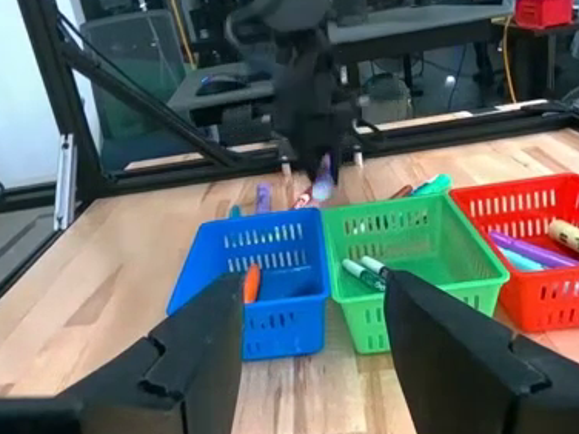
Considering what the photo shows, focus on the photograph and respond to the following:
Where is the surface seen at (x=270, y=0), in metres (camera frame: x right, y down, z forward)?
(-0.016, -0.171, 0.394)

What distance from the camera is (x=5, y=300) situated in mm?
509

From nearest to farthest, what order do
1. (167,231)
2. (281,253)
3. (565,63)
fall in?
(281,253)
(167,231)
(565,63)

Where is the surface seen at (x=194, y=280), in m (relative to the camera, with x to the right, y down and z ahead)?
(-0.077, 0.051, 0.404)

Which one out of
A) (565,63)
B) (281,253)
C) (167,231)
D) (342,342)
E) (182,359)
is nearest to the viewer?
(182,359)

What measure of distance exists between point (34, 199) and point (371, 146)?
517 mm

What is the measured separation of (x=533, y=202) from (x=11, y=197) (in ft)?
2.383

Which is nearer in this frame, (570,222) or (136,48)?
(570,222)

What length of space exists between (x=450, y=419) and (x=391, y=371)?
10.61 inches

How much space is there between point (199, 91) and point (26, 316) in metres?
0.877

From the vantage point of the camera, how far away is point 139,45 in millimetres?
2768

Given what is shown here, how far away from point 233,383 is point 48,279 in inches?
20.38

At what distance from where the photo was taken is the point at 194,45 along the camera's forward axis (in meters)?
3.153

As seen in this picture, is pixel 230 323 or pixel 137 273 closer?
pixel 230 323

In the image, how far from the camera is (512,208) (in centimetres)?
44.6

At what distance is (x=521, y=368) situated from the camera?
6.6 centimetres

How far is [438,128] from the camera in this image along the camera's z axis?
0.766m

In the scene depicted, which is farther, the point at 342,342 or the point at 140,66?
the point at 140,66

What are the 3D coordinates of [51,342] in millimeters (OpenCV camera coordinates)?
(-206, 109, 428)

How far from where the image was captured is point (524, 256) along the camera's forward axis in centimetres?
39.2

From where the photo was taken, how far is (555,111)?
29.14 inches

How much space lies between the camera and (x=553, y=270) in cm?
31.4

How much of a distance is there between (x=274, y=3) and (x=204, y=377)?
0.378 m
